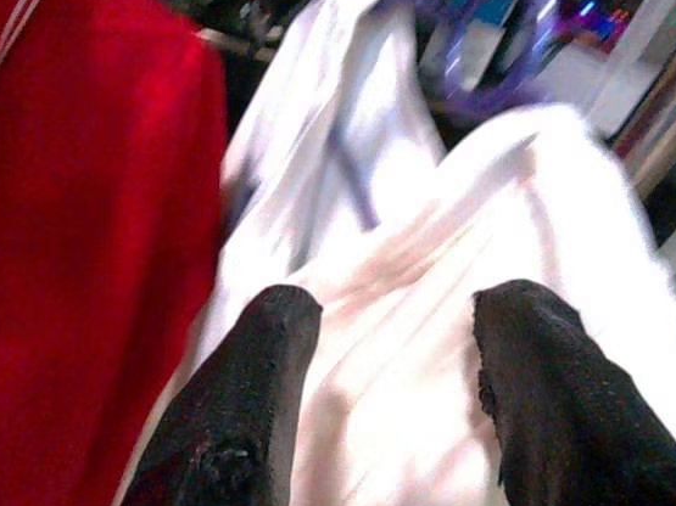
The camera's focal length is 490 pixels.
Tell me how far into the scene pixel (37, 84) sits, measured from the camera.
20.7 cm.
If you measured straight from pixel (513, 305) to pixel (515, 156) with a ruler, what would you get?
6.7 cm.
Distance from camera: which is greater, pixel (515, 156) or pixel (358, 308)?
Pixel (358, 308).
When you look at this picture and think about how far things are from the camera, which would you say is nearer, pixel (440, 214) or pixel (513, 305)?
Pixel (513, 305).
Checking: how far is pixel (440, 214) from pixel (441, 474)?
7.7 cm.
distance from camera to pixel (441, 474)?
10.0 cm.
